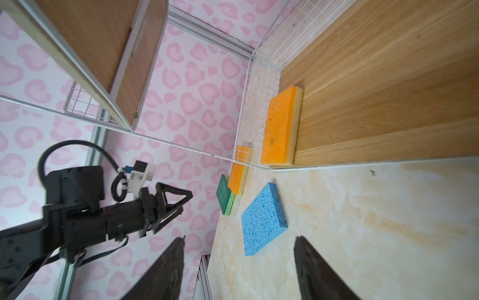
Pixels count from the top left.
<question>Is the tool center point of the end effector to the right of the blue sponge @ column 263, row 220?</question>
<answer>no</answer>
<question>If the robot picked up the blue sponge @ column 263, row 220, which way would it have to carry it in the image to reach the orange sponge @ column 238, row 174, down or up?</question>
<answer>up</answer>
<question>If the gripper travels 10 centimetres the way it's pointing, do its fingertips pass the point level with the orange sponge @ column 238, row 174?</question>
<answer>no</answer>
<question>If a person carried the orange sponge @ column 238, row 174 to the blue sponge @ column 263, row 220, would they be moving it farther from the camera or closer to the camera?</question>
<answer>closer</answer>
